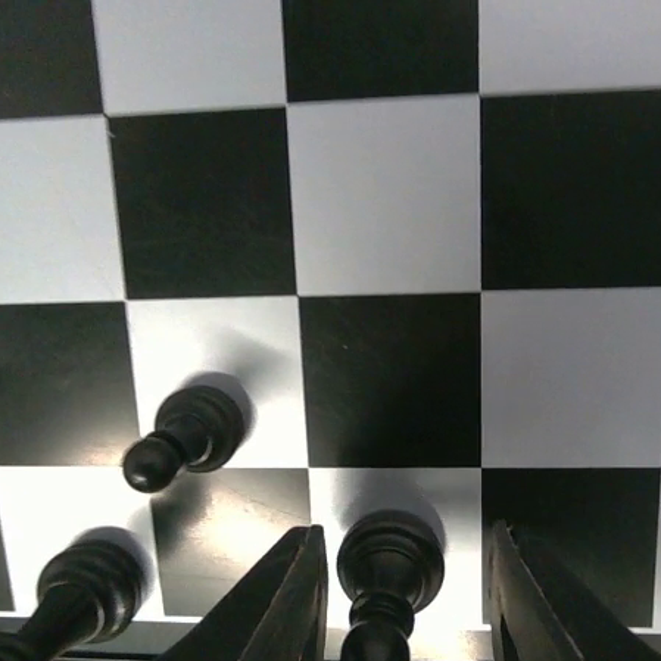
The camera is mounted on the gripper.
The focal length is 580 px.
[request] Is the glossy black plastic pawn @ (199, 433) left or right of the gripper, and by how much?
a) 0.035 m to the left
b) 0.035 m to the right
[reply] a) 0.035 m to the left
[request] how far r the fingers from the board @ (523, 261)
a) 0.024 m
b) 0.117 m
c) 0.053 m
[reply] c) 0.053 m
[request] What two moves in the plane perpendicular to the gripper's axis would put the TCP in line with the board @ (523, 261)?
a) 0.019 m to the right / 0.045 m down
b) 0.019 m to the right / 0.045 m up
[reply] b) 0.019 m to the right / 0.045 m up
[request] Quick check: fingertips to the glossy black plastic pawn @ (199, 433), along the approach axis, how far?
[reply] 0.009 m.
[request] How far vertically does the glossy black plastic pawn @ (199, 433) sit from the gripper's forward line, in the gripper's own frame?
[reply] 0.019 m up.
